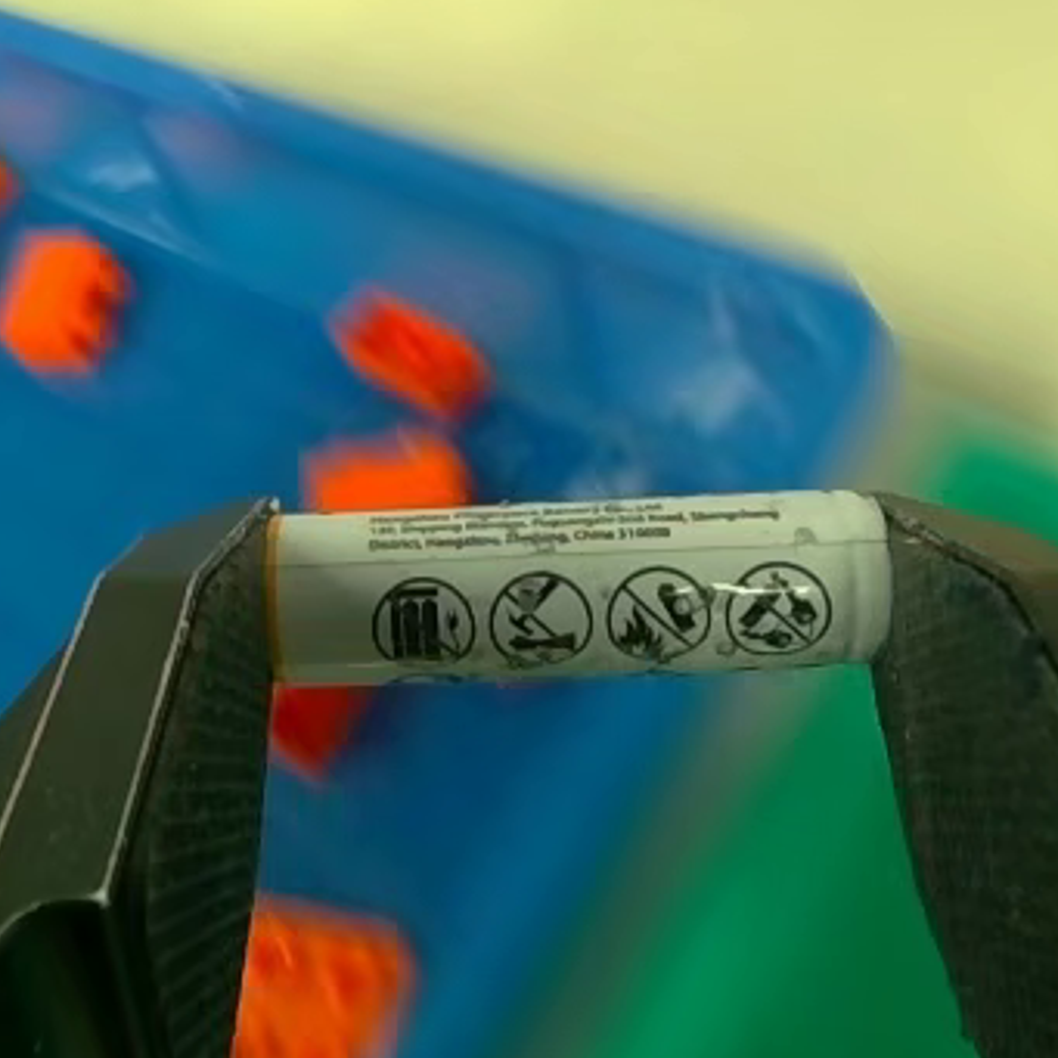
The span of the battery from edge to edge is 13 millimeters.
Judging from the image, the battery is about 47 millimeters long.
